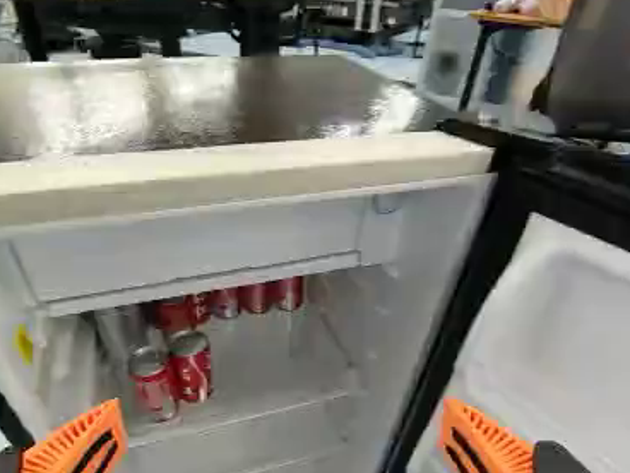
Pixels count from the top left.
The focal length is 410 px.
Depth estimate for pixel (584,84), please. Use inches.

approximately 51.9 inches

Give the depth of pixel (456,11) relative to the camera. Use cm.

approximately 321.3 centimeters

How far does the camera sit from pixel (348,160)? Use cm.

approximately 30.6 centimeters

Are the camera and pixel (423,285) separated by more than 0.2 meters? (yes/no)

yes

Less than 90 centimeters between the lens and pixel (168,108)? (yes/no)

yes

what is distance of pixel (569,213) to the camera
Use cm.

approximately 33.0 centimeters

